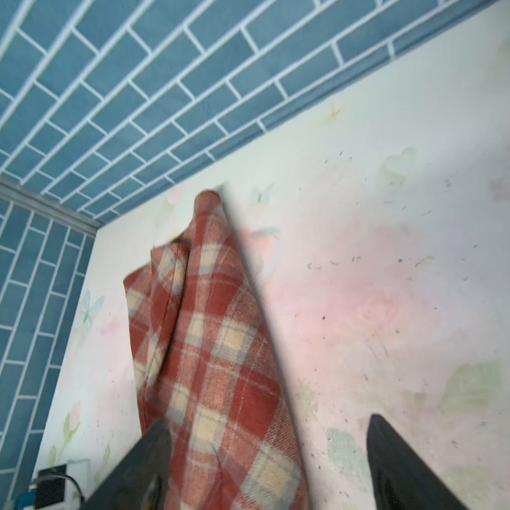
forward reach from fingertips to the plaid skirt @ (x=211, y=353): 20.2cm
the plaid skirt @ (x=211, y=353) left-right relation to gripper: left
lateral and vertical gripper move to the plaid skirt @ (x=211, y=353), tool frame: 6.0cm to the left / 15.6cm down
